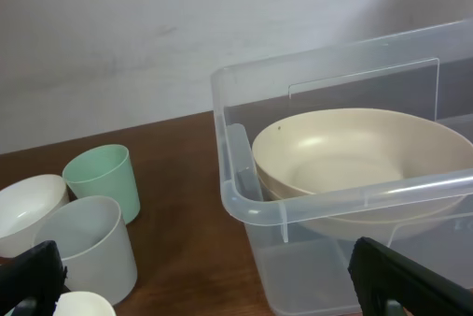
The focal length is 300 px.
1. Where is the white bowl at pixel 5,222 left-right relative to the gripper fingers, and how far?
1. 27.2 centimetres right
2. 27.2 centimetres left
2
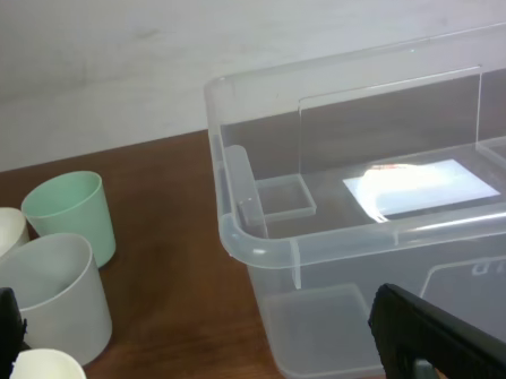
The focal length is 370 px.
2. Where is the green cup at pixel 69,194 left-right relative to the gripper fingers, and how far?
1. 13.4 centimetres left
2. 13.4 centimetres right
1
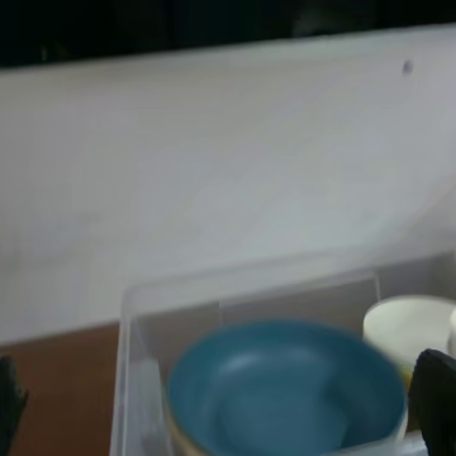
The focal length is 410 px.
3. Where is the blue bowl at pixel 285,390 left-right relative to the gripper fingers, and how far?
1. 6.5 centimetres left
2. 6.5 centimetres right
2
